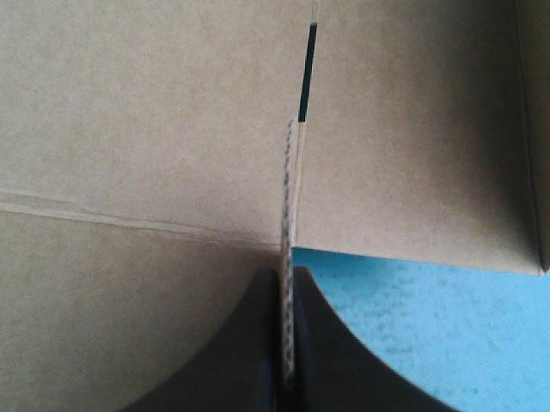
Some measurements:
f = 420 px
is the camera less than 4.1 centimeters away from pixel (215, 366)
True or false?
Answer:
False.
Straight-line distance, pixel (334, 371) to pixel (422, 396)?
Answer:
Roughly 14 millimeters.
